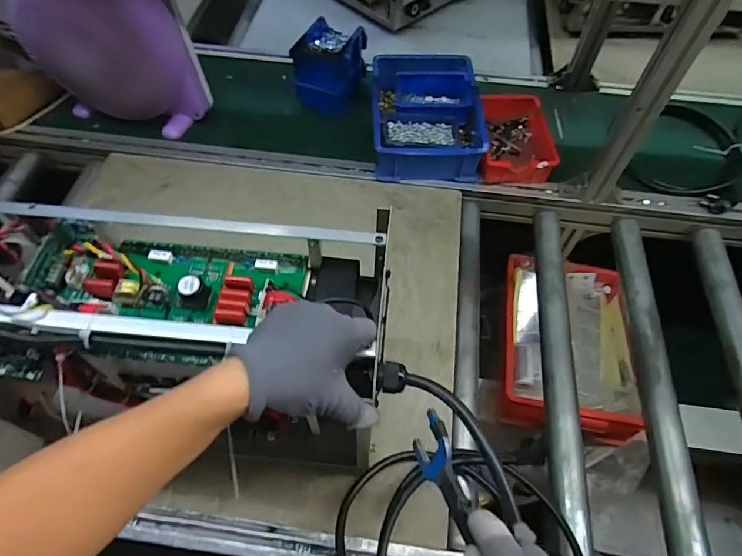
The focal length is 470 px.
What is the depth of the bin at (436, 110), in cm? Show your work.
Edge pixels: (429, 54), (429, 180)
Physical size ≈ 25.2 cm
Size in pixels = 180 - 54 = 126 px
Depth = focal length * physical size / size in pixels = 470 * 25.2 / 126 = 94.0 cm
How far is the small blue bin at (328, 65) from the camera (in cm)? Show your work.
Edge pixels: (323, 17), (323, 114)
Physical size ≈ 20.2 cm
Size in pixels = 114 - 17 = 97 px
Depth = focal length * physical size / size in pixels = 470 * 20.2 / 97 = 97.9 cm
